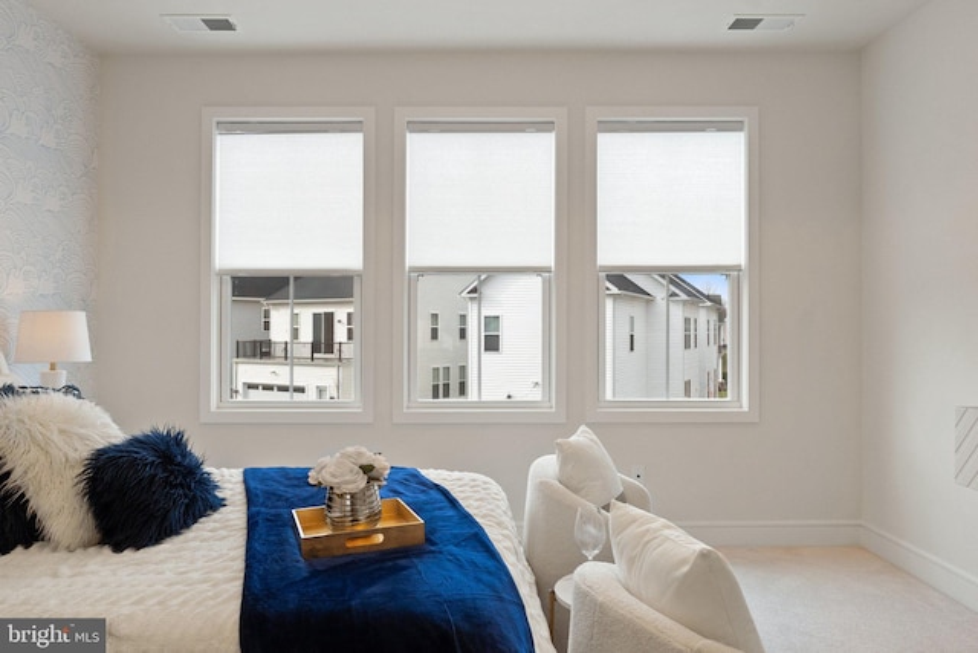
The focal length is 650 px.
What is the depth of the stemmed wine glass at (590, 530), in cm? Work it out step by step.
Opposite edges: (590, 506), (590, 560)
Actual size ≈ 17.6 cm
Size in the image = 560 − 506 = 54 px
Distance = focal length × actual size ÷ size in the image = 650 × 17.6 ÷ 54 = 211.9 cm
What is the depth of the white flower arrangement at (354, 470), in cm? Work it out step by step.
Opposite edges: (309, 482), (386, 459)
Actual size ≈ 24.8 cm
Size in the image = √((386 − 309)² + (482 − 459)²) = 80 px
Distance = focal length × actual size ÷ size in the image = 650 × 24.8 ÷ 80 = 201.5 cm
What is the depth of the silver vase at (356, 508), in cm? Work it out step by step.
Opposite edges: (324, 505), (381, 505)
Actual size ≈ 17.0 cm
Size in the image = 381 − 324 = 57 px
Distance = focal length × actual size ÷ size in the image = 650 × 17.0 ÷ 57 = 193.9 cm
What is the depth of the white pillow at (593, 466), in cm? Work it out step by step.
Opposite edges: (561, 438), (601, 508)
Actual size ≈ 33.5 cm
Size in the image = √((601 − 561)² + (508 − 438)²) = 81 px
Distance = focal length × actual size ÷ size in the image = 650 × 33.5 ÷ 81 = 268.8 cm
